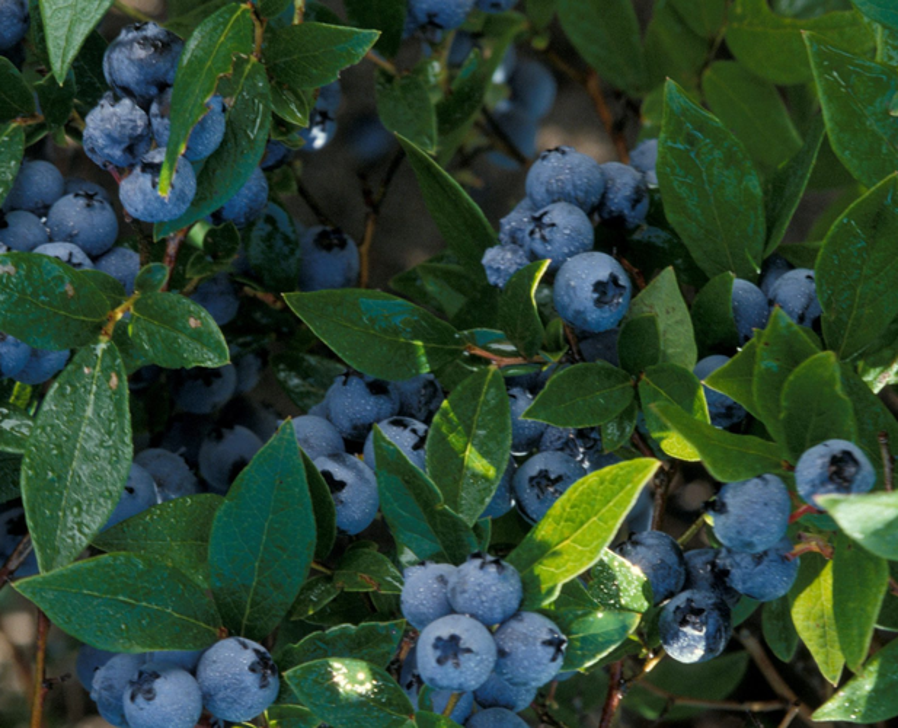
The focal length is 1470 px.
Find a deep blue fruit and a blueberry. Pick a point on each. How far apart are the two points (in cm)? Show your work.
Deep blue fruit: at (237, 679), depth ≈ 25.9 cm
Blueberry: at (350, 491), depth ≈ 28.2 cm
Difference in the image plane ≈ 3.6 cm
Depth difference = 28.2 - 25.9 = 2.3 cm
Total distance = √(difference in the image plane² + depth difference²) = √(3.6² + 2.3²) = 4.3 cm
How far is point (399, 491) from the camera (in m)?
0.262
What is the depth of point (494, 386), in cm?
27.3
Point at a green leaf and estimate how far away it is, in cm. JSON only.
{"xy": [77, 455], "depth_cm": 26.7}
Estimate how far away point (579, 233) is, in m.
0.283
